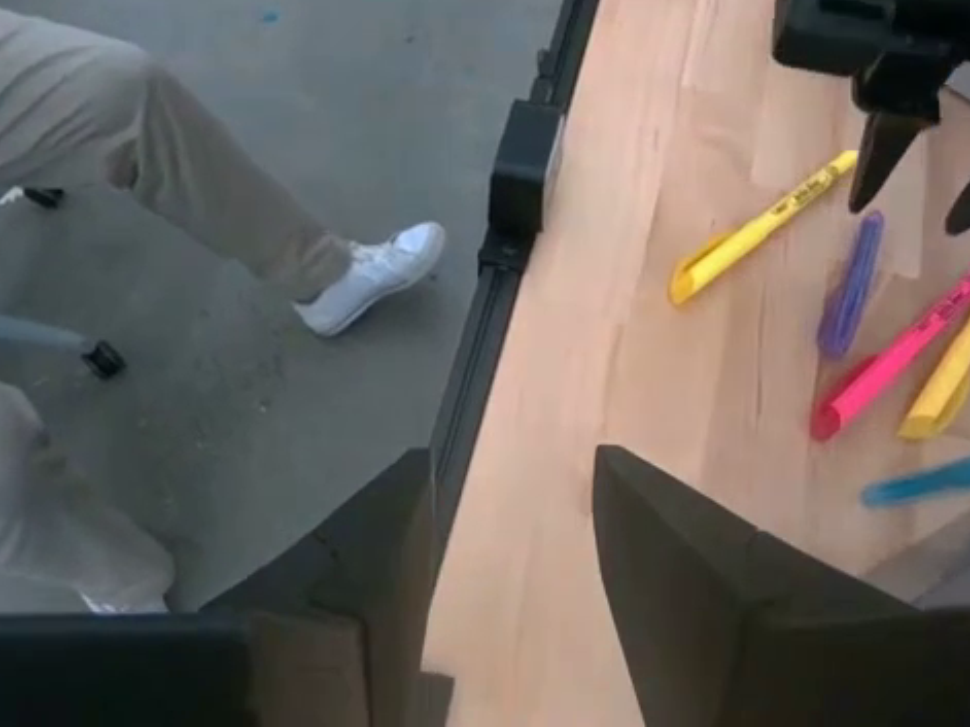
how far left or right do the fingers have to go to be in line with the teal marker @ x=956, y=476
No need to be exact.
9 inches to the right

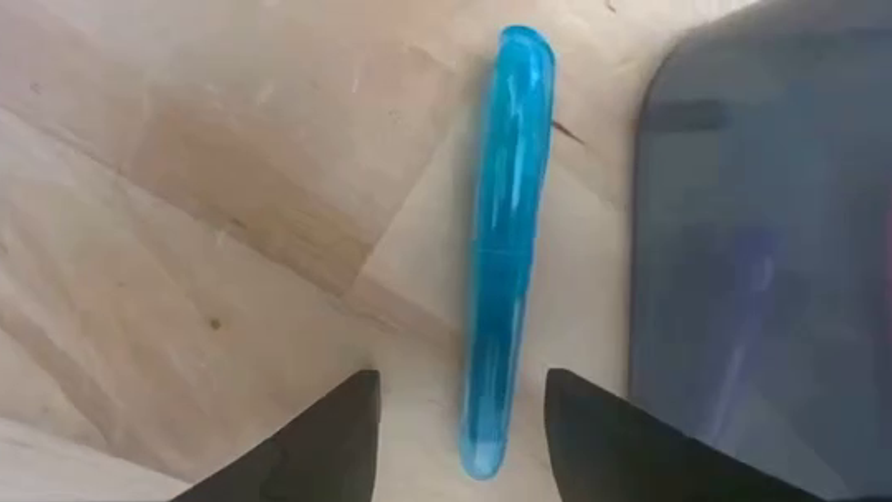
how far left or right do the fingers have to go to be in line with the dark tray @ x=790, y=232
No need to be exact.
3 inches to the right

